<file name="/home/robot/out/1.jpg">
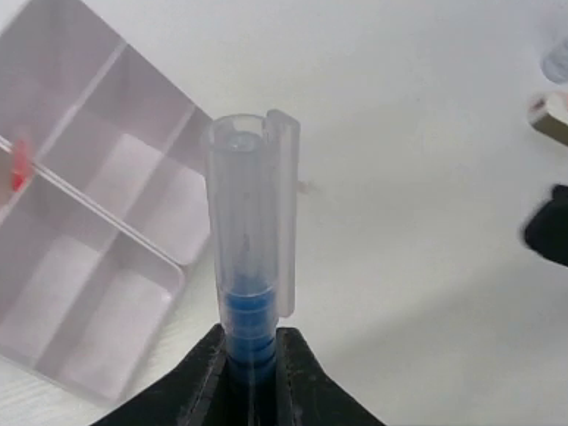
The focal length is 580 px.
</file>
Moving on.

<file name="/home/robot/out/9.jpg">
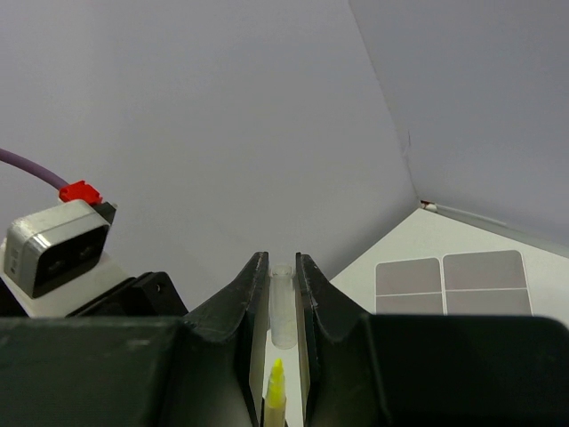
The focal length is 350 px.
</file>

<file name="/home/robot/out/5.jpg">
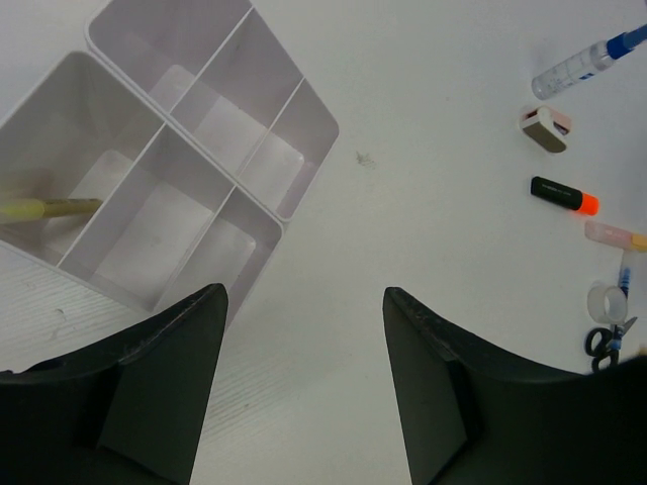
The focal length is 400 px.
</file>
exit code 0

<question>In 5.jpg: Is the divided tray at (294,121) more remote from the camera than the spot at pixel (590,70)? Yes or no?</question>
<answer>no</answer>
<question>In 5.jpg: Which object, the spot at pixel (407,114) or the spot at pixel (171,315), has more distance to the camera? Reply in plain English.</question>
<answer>Between the spot at pixel (407,114) and the spot at pixel (171,315), the object deeper in the scene is the spot at pixel (407,114).</answer>
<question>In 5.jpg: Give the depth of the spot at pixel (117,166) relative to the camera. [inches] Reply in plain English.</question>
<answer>The photo places the spot at pixel (117,166) at a depth of 11.9 inches.</answer>
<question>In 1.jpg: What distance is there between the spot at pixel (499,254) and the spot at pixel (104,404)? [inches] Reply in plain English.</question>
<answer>As the crow flies, the spot at pixel (499,254) to the spot at pixel (104,404) is 13.6 inches.</answer>
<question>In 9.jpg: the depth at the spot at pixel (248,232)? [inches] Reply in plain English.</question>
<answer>Relative to the camera, the spot at pixel (248,232) sits at a depth of 26.9 inches.</answer>
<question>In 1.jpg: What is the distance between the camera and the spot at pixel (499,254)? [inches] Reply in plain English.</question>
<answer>The spot at pixel (499,254) lies at roughly 19.6 inches from the camera.</answer>
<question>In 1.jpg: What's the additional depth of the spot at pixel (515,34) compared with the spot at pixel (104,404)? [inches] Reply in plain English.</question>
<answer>The depth gap between the spot at pixel (104,404) and the farther spot at pixel (515,34) is 7.8 inches.</answer>
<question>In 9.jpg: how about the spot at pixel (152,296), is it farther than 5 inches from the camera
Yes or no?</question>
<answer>yes</answer>
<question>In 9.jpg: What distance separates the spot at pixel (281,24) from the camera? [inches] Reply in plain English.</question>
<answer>The spot at pixel (281,24) appears at a camera distance of 23.7 inches.</answer>
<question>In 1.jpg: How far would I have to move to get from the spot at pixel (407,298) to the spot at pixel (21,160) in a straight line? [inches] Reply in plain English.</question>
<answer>The straight-line distance between the spot at pixel (407,298) and the spot at pixel (21,160) is 12.0 inches.</answer>
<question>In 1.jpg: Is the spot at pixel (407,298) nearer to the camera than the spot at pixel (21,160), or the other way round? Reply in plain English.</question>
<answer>Comparing how far the spot at pixel (21,160) and the spot at pixel (407,298) are from the camera, the nearer is the spot at pixel (21,160).</answer>
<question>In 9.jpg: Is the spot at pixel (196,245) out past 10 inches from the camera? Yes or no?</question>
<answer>yes</answer>
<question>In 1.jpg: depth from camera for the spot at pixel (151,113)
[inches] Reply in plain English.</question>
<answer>The camera is separated from the spot at pixel (151,113) by 15.9 inches.</answer>
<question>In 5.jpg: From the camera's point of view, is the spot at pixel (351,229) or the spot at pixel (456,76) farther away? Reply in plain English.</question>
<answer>Of the spot at pixel (456,76) and the spot at pixel (351,229), the camera is farther from the spot at pixel (456,76).</answer>
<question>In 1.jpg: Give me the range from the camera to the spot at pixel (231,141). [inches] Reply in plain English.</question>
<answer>By my estimate, the spot at pixel (231,141) is 3.4 inches from the camera.</answer>
